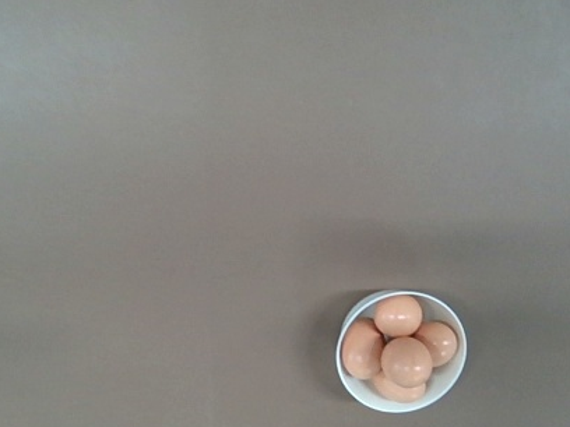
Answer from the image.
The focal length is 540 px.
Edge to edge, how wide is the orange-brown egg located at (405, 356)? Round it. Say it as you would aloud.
four centimetres

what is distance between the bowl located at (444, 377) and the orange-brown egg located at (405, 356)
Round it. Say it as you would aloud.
seven centimetres

